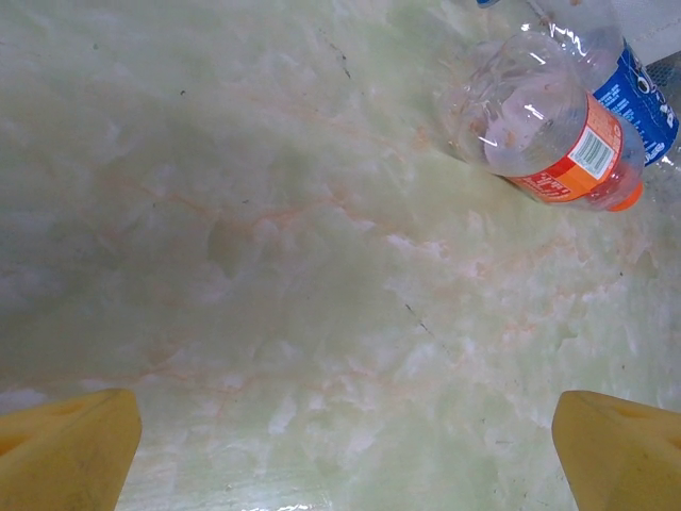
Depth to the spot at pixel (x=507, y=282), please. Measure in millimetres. 240 mm
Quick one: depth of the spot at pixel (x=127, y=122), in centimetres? 13.5 cm
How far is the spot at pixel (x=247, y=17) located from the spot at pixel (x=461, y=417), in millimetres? 204 mm
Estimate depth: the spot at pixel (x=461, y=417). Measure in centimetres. 20.5 cm
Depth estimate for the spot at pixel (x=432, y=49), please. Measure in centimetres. 22.8 cm
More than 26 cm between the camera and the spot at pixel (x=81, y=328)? nope
